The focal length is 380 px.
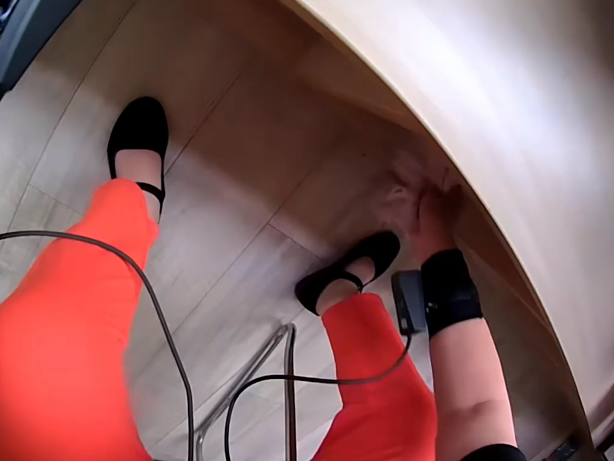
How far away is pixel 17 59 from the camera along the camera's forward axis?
0.351ft

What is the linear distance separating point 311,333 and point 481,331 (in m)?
0.56

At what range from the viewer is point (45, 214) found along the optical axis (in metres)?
0.54

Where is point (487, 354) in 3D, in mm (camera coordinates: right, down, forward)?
(195, 123, 349)

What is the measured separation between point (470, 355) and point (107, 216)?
1.370 ft

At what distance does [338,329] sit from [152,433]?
658mm

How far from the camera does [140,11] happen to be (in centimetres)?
44.4

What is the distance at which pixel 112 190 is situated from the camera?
40.6 cm

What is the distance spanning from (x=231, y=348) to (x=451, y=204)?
22.06 inches

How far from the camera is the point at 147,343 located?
29.19 inches

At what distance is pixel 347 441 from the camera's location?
43.5 centimetres

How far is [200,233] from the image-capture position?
651 mm

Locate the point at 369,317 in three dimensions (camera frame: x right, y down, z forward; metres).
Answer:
(0.101, 0.135, 0.581)

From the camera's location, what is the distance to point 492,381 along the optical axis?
1.092 ft

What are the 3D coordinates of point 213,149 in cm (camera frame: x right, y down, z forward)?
(-15.1, -13.4, 59.9)

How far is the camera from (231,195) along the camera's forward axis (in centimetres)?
64.7
